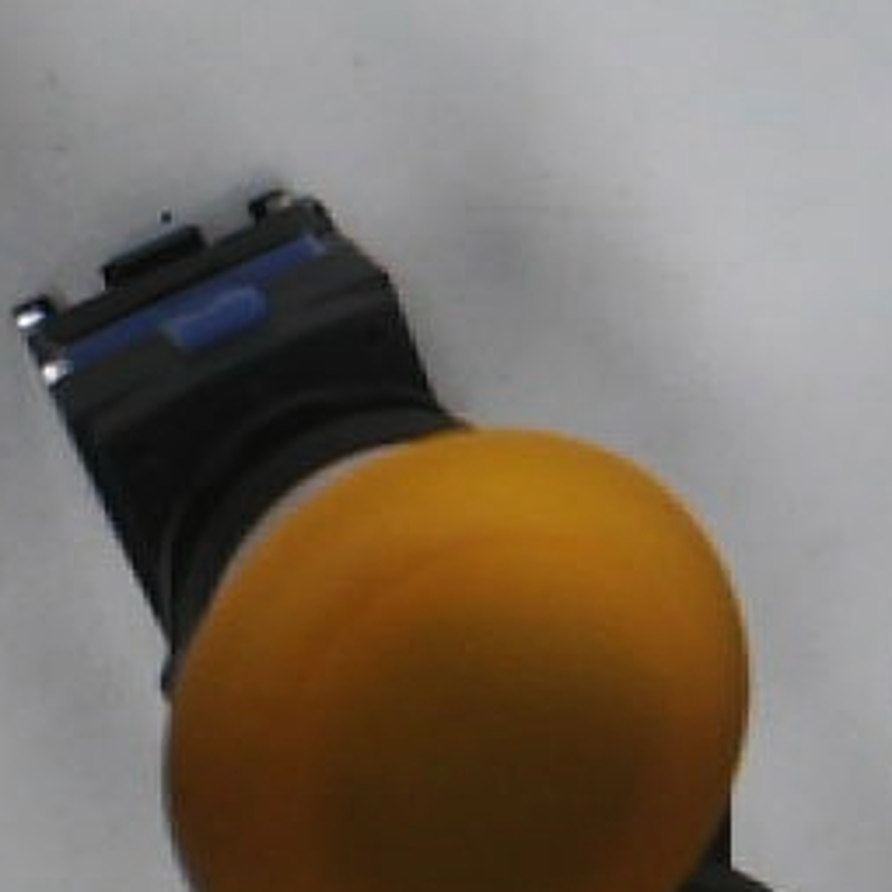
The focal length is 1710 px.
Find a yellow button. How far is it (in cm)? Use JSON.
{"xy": [466, 687], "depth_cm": 10.2}
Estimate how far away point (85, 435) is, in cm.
13.6
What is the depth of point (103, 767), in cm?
18.1
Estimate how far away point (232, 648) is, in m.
0.101
